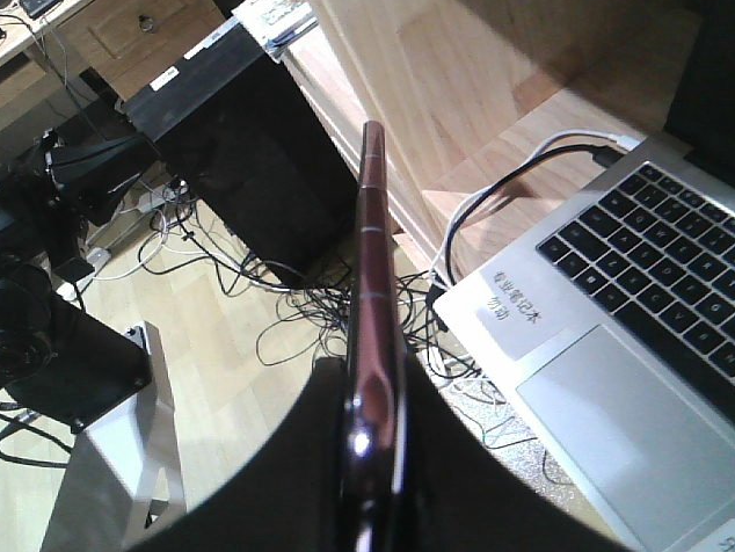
Query: Which one is deeper in the image, the spot at pixel <471, 155> or the spot at pixel <227, 503>?
Result: spot at pixel <471, 155>
Query: Which one is deeper in the image, the spot at pixel <672, 342> or the spot at pixel <569, 232>?
Result: spot at pixel <569, 232>
Query: Which one is deeper in the image, the spot at pixel <261, 168> or the spot at pixel <683, 354>?
Result: spot at pixel <261, 168>
Query: does the spot at pixel <511, 367> sit further than 40 inches away from the lens
Result: No.
Query: The spot at pixel <261, 168> to the spot at pixel <227, 503>, how far in inches?
Result: 52.1
Query: If I drew a straight line from the spot at pixel <683, 354> to the spot at pixel <569, 232>, how long would it be in inches?
Result: 4.7
